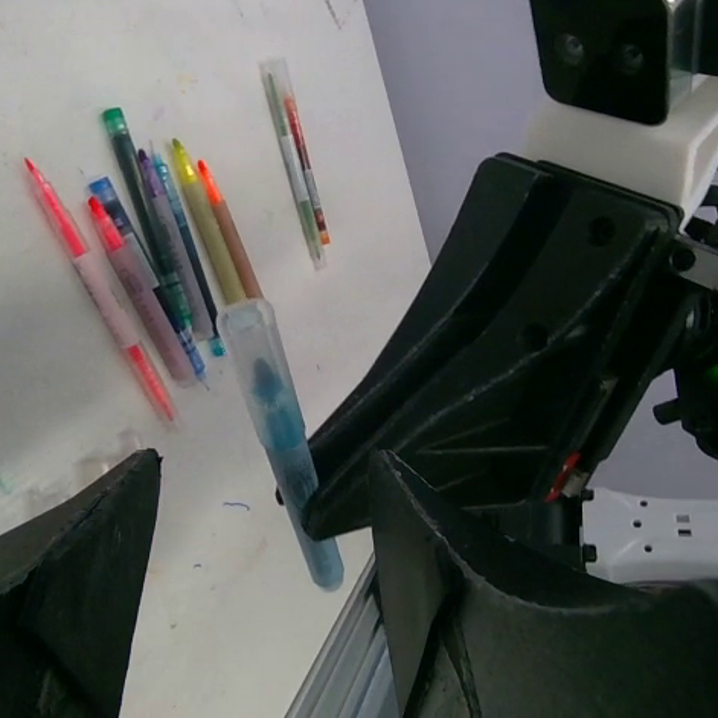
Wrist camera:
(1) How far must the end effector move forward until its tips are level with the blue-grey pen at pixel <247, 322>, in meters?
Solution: 0.010
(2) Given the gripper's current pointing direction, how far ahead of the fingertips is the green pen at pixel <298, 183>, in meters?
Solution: 0.306
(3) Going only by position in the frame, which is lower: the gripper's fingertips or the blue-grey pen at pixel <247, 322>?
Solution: The gripper's fingertips
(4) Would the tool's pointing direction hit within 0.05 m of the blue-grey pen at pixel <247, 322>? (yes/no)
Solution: Yes
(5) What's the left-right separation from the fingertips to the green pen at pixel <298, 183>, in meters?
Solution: right 0.009
